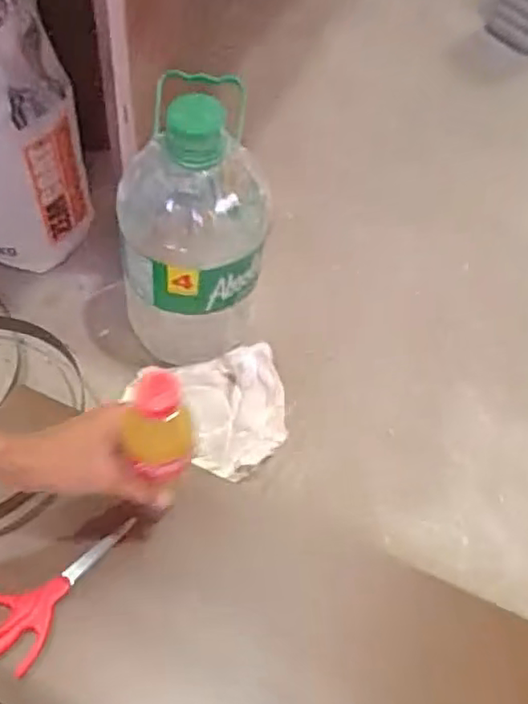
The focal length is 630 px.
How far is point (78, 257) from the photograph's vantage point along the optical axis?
2.653 feet

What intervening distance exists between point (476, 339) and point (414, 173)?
0.308m

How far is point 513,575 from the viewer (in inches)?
25.91

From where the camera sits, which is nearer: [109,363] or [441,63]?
[109,363]

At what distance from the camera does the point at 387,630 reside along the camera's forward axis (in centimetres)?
55.5

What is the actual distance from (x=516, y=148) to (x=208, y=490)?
771 mm

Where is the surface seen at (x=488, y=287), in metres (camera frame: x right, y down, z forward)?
(0.287, -0.079, 0.862)

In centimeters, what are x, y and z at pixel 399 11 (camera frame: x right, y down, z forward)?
(23.2, -59.5, 119.1)

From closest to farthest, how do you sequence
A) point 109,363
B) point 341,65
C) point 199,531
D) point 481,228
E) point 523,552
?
point 199,531 → point 523,552 → point 109,363 → point 481,228 → point 341,65

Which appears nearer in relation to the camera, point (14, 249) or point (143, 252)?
point (143, 252)

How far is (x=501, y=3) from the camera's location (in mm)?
1140

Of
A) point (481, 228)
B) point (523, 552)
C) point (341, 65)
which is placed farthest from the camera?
point (341, 65)

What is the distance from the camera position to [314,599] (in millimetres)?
560

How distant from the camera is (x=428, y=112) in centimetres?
108.9

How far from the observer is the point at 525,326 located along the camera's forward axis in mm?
825

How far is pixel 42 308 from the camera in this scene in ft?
2.559

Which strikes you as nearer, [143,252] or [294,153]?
[143,252]

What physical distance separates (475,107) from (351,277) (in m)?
0.464

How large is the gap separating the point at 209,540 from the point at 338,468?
0.184 metres

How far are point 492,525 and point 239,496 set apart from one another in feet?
0.914

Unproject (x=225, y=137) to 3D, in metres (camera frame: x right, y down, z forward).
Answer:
(-0.034, -0.176, 0.537)

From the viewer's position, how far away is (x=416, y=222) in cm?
92.1

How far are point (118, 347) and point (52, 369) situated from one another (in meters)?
0.083
